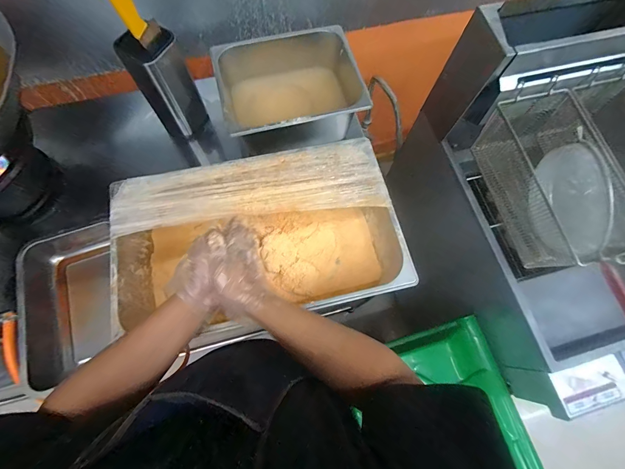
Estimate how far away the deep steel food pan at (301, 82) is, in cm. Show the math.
Edges: (222, 112), (366, 87)
Actual size ≈ 36.2 cm
Size in pixels = sqrt((366 - 222)^2 + (112 - 87)^2) = 146 px
Focal length ≈ 300 px
Depth = focal length * actual size / size in pixels = 300 * 36.2 / 146 = 74.4 cm
